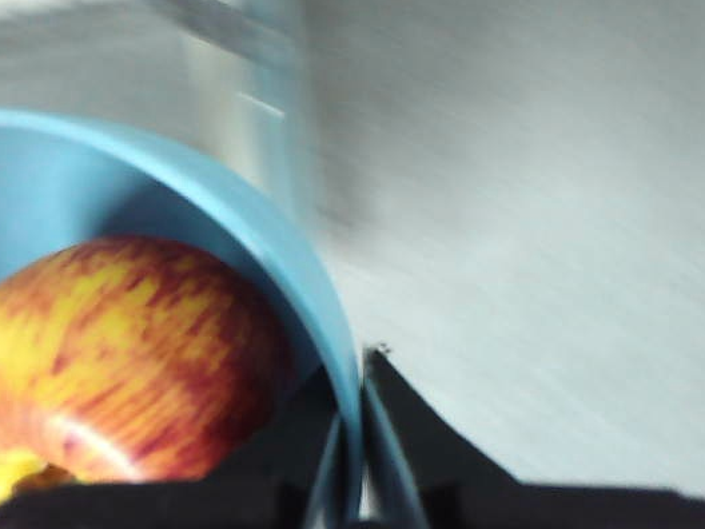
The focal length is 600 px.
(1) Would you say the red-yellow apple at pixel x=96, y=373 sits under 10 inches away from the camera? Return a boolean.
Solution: true
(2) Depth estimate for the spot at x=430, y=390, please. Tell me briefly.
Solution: Maybe 10 inches.
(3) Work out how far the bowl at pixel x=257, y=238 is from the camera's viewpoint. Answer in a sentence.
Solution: The camera is 4 inches from the bowl at pixel x=257, y=238.
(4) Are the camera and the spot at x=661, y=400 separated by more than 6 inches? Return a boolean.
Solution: true
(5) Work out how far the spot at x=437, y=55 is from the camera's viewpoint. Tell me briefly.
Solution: Looks like 9 inches.
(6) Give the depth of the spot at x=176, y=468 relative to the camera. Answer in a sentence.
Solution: The depth is 4 inches.
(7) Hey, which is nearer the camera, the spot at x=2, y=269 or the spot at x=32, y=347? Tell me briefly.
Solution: Looks like the spot at x=32, y=347.
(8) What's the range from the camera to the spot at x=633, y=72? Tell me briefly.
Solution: Roughly 9 inches from the viewpoint.
